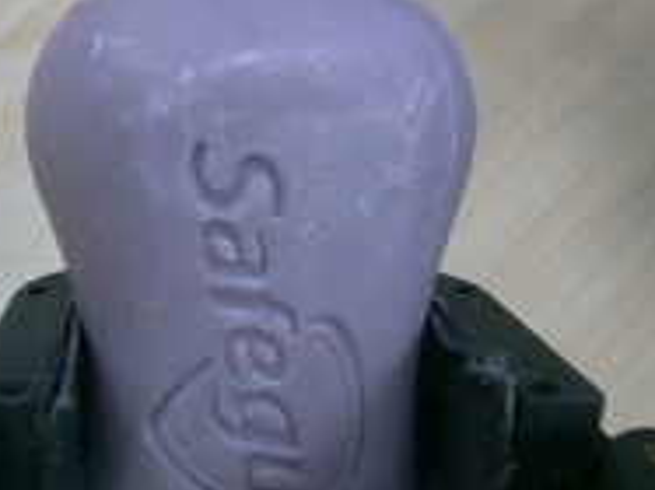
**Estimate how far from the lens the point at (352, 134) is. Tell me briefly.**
The z-distance from the camera to the point at (352, 134) is 2.9 in.

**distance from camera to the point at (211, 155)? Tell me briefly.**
From the viewpoint of this photo, the point at (211, 155) is 2.8 in away.

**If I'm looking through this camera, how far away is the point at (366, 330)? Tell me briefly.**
The depth of the point at (366, 330) is 3.1 in.

